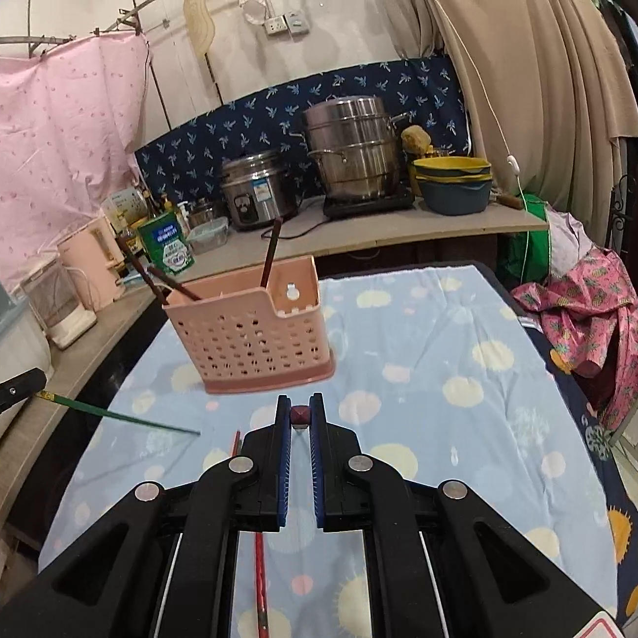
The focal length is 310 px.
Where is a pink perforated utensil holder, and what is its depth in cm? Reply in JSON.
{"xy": [251, 337], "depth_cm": 35.3}
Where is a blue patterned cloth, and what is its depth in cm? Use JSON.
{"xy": [180, 165], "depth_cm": 115.1}
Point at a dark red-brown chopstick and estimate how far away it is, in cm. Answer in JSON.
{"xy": [191, 295], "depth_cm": 32.2}
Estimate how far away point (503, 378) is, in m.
0.302
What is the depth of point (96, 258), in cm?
70.5
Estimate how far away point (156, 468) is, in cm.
32.2
